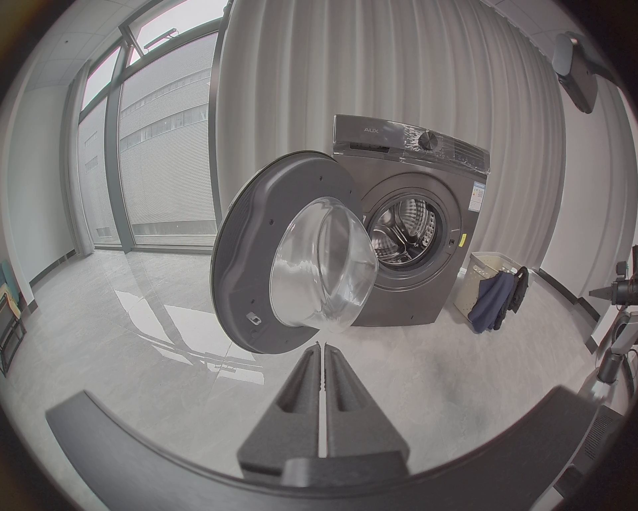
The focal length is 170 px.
From where the picture was taken, the surface at <376, 395> is about 49.3 cm away.
The photo places the surface at <422, 297> at a depth of 68.9 cm.
The nearer to the camera, of the surface at <318, 108> and the surface at <278, 372>, is the surface at <278, 372>.
In the real scene, the surface at <376, 395> and the surface at <284, 141> are separated by 128.2 cm, point to point.
The surface at <283, 283> is at a depth of 27.3 cm.
